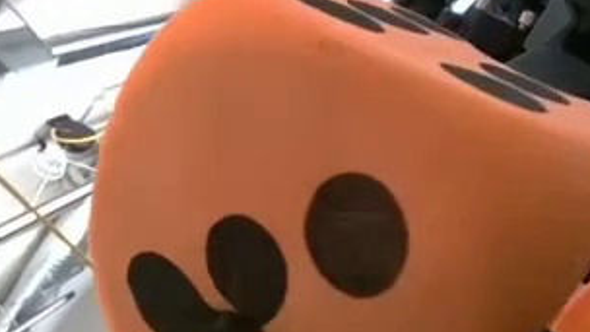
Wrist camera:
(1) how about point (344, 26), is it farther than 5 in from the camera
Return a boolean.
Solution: false
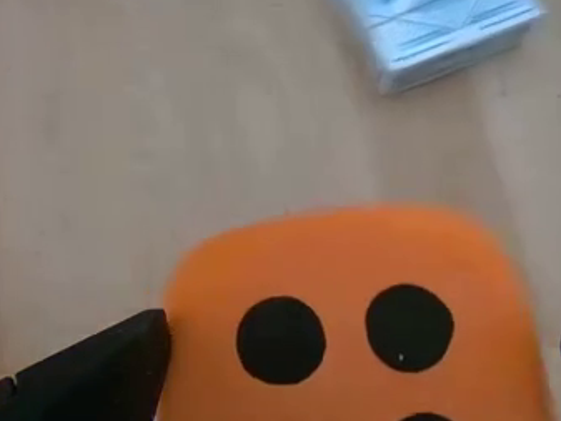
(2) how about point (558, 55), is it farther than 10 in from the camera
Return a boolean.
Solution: false
